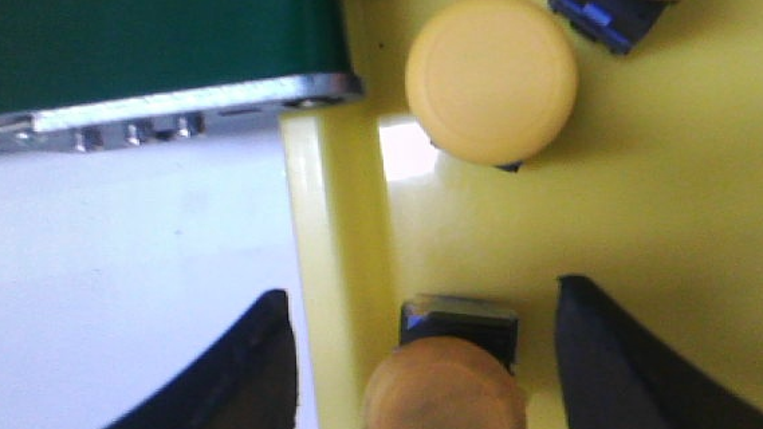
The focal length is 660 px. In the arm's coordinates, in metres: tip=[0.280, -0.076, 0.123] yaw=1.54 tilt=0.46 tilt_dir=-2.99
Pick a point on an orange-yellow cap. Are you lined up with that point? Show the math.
Orange-yellow cap: at (443, 404)
Going straight down, the gripper lands at: (463, 277)
Gap right in the picture ≈ -0.002 m
Gap up in the picture ≈ -0.022 m
Picture right, in the arm's axes = (cos(yaw), sin(yaw)) = (cos(1.54), sin(1.54)) = (0.031, 1.000)
Picture up, in the arm's axes = (-sin(yaw), cos(yaw)) = (-1.000, 0.031)
Move = gap right × picture right + gap up × picture up = -0.002 × (0.031, 1.000) + (-0.022) × (-1.000, 0.031) = (0.022, -0.003) m
Goal = tip + move = (0.280, -0.076) + (0.022, -0.003) = (0.302, -0.079) m
Distance to move = √(0.022² + (-0.003)²) = 0.022 m
Lined up (within 0.02 m)? 0.022 ≥ 0.02, so no
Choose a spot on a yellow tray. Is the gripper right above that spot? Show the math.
Yellow tray: at (693, 187)
Going straight down, the gripper lands at: (463, 277)
Gap right in the picture ≈ 0.076 m
Gap up in the picture ≈ 0.028 m
Picture right, in the arm's axes = (cos(yaw), sin(yaw)) = (cos(1.54), sin(1.54)) = (0.031, 1.000)
Picture up, in the arm's axes = (-sin(yaw), cos(yaw)) = (-1.000, 0.031)
Move = gap right × picture right + gap up × picture up = 0.076 × (0.031, 1.000) + 0.028 × (-1.000, 0.031) = (-0.026, 0.077) m
Goal = tip + move = (0.280, -0.076) + (-0.026, 0.077) = (0.254, 0.001) m
Distance to move = √((-0.026)² + 0.077²) = 0.081 m
Lined up (within 0.02 m)? 0.081 ≥ 0.02, so no
